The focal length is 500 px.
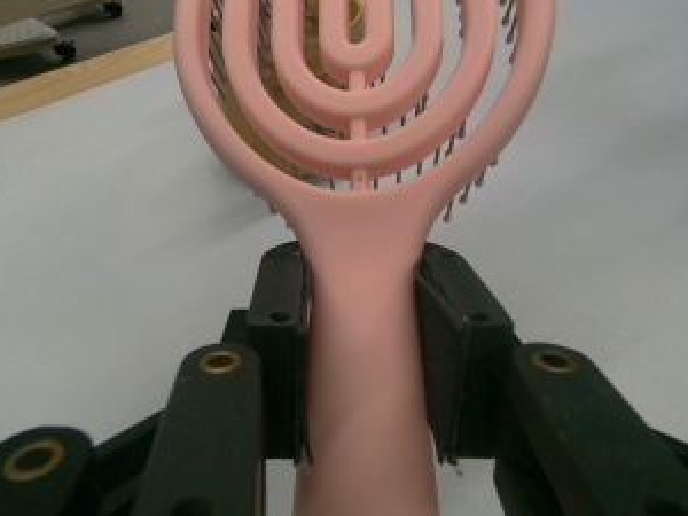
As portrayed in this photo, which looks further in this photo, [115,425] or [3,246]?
[3,246]

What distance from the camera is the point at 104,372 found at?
0.652 ft

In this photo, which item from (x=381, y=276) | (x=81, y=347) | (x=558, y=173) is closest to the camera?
(x=381, y=276)

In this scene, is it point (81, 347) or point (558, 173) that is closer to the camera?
point (81, 347)

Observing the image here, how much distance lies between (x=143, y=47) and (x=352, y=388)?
1.469 feet

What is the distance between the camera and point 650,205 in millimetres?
259

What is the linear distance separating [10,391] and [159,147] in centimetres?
16.3

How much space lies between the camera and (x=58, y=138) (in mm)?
307

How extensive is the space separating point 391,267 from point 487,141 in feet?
0.086

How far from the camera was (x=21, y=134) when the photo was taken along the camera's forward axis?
312 millimetres

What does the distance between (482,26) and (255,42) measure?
0.038 meters

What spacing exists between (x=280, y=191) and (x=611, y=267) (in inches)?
7.87

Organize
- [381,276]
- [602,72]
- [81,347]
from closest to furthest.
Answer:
[381,276] → [81,347] → [602,72]

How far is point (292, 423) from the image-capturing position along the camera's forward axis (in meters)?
0.071

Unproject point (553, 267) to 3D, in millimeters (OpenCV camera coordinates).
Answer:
(95, 4, 233)

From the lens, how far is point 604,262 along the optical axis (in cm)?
23.5

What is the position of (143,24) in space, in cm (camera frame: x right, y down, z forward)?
(-76.8, -89.6, 183.8)

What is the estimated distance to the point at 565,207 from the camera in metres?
0.259

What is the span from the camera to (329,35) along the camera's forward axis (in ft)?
0.275

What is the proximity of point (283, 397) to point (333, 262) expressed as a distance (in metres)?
0.024

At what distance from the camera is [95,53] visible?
5.521 feet

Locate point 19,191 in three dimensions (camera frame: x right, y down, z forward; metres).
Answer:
(-0.188, -0.039, 0.274)

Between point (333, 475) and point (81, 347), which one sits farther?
point (81, 347)
